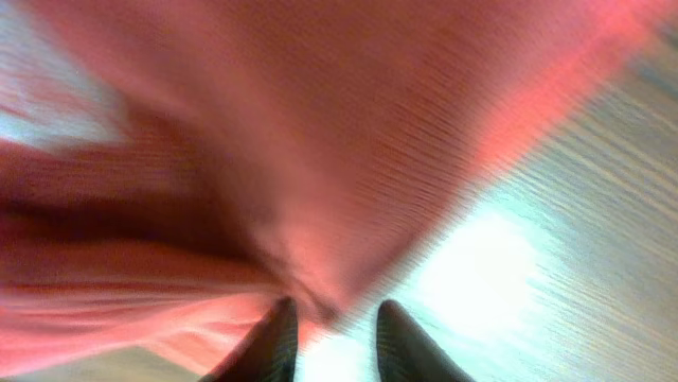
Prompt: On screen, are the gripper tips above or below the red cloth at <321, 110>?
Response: below

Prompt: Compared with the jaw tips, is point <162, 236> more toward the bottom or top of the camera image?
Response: top

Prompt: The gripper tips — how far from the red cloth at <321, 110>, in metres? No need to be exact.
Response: ~0.06 metres

